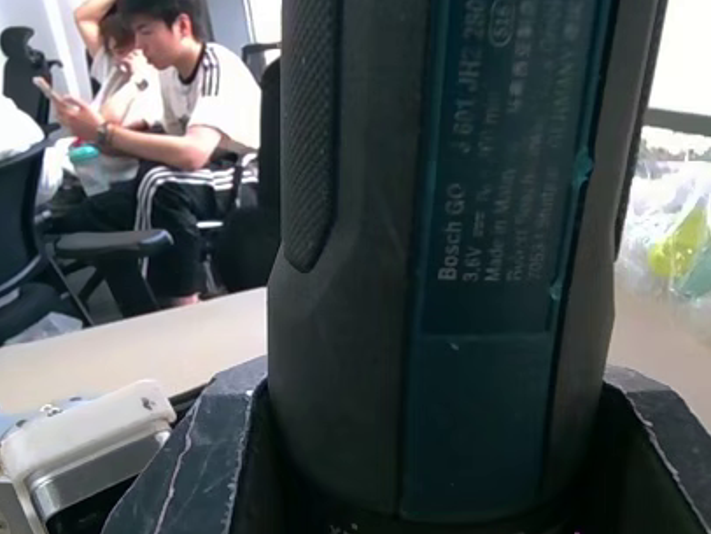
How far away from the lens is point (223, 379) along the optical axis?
82mm

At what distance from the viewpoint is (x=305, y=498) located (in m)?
0.074

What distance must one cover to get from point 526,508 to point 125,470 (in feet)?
0.471

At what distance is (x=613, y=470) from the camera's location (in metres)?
0.073

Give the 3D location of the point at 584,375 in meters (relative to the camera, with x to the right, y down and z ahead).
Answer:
(0.023, 0.011, 0.067)

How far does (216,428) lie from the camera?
70 mm

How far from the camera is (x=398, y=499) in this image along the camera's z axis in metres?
0.068

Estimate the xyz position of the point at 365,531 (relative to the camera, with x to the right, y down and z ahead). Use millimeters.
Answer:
(1, 27, 71)

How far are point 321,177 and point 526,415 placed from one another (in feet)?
0.097

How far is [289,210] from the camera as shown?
0.218ft

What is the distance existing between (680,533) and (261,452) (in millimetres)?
41

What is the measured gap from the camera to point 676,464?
2.44 inches

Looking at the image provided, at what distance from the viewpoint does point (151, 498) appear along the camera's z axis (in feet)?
0.206

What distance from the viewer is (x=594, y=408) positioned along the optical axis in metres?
0.072

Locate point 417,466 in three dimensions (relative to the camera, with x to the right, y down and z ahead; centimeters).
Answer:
(0.6, 1.9, 6.6)

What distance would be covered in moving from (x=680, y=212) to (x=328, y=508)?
0.555 meters
